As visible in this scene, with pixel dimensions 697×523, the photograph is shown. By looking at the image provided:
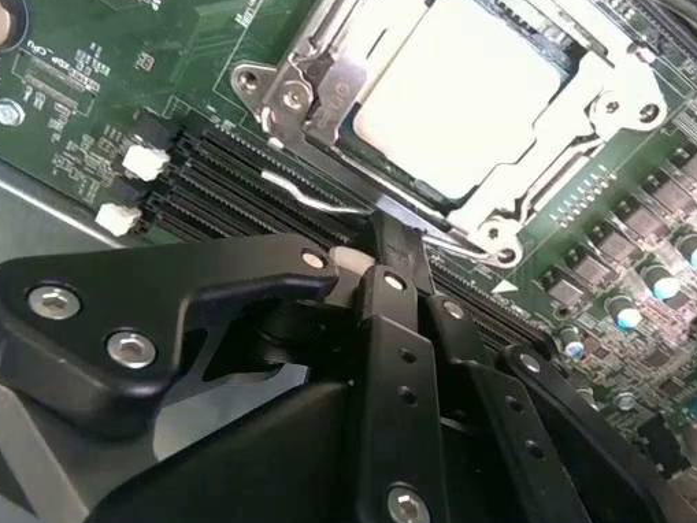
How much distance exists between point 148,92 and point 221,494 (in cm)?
12.4

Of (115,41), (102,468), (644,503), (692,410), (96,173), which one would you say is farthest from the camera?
(692,410)

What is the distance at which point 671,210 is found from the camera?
158 millimetres

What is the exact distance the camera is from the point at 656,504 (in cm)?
8.6

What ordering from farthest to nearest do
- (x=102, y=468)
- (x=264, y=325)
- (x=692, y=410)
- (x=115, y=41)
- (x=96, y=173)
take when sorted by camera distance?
(x=692, y=410), (x=96, y=173), (x=115, y=41), (x=264, y=325), (x=102, y=468)

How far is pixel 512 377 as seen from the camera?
0.337 ft

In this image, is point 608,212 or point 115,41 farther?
point 608,212

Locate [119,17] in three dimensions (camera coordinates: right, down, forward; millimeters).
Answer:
(-60, -64, 142)

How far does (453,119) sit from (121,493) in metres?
0.120

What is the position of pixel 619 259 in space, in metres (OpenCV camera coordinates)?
(0.084, -0.001, 0.166)

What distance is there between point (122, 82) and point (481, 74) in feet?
0.319

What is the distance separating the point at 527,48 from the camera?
0.447ft

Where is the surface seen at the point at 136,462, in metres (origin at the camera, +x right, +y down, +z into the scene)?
(-0.027, 0.025, 0.068)

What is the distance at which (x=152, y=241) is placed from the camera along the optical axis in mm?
177

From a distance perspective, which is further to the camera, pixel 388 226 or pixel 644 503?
pixel 388 226

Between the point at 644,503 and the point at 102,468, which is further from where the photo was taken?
the point at 644,503

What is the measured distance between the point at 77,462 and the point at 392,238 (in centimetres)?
9.7

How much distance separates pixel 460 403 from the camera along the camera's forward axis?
98mm

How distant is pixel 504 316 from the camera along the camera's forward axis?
0.184 m

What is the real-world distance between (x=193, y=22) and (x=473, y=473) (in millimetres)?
127

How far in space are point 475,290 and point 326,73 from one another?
0.285 ft

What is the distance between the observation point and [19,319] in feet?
0.218

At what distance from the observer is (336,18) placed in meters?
0.135
